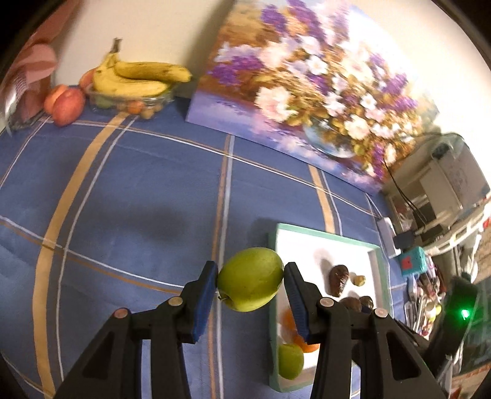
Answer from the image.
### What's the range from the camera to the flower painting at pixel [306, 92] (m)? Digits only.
0.292

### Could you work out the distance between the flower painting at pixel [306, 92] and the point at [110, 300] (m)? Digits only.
0.445

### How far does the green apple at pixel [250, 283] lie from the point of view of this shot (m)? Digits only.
0.105

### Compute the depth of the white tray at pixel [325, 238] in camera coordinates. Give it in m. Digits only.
0.305

